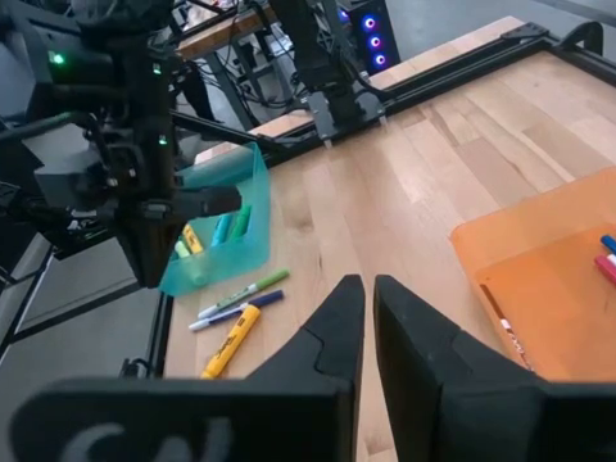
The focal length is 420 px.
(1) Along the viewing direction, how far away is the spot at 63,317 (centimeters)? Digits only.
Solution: 234.3
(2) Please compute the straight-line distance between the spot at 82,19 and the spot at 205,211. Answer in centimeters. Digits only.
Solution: 16.4
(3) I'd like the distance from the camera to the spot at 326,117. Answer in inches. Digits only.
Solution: 31.2
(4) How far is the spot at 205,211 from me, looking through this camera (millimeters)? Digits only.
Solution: 346
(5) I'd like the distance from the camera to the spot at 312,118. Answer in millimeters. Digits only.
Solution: 865
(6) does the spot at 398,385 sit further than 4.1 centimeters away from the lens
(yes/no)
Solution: Yes.
